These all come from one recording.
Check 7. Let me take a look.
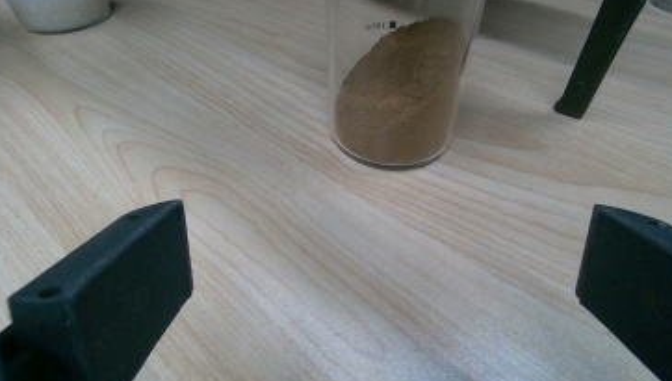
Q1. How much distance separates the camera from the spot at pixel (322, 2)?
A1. 25.6 centimeters.

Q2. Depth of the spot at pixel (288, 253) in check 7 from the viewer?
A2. 12.4 centimeters.

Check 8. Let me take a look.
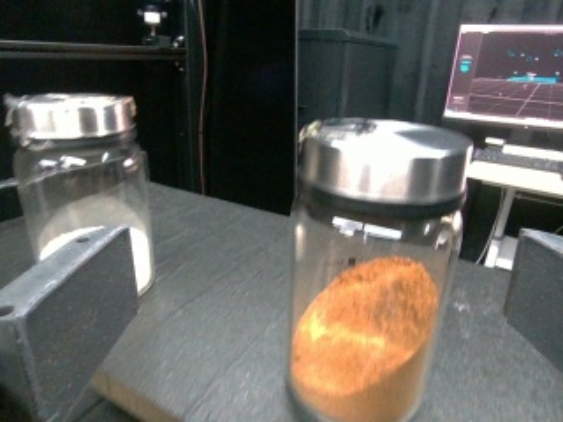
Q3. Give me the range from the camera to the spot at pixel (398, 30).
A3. 201.3 centimeters.

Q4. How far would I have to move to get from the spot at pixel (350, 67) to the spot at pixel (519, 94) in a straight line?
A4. 73.2 centimeters.

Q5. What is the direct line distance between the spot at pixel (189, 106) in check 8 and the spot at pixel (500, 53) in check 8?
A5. 132.2 centimeters.

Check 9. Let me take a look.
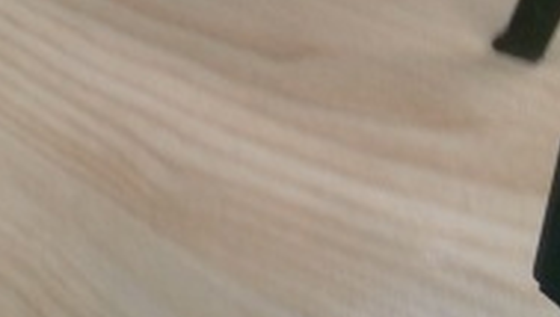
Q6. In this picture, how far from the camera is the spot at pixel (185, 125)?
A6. 14.8 centimeters.

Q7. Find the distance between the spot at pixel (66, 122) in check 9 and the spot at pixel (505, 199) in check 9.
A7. 9.7 centimeters.

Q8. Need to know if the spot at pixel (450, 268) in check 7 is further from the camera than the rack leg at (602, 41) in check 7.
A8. No.

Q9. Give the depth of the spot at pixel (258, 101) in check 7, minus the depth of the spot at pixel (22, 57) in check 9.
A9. 2.5 centimeters.

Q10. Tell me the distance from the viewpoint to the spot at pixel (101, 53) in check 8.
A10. 102.3 centimeters.

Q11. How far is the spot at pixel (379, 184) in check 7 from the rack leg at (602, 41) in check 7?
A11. 10.4 centimeters.

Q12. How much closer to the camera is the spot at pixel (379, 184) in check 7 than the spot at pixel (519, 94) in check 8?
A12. 146.6 centimeters.

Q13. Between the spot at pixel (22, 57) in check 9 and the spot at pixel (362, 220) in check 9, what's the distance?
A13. 9.2 centimeters.

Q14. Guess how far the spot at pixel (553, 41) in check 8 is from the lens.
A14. 150.7 centimeters.

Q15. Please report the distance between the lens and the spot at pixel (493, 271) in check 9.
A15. 13.4 centimeters.

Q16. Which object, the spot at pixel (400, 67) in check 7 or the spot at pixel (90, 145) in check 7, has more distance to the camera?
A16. The spot at pixel (90, 145) in check 7.

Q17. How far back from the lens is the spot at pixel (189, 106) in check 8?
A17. 127.4 centimeters.

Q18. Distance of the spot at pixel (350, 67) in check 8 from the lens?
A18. 158.3 centimeters.

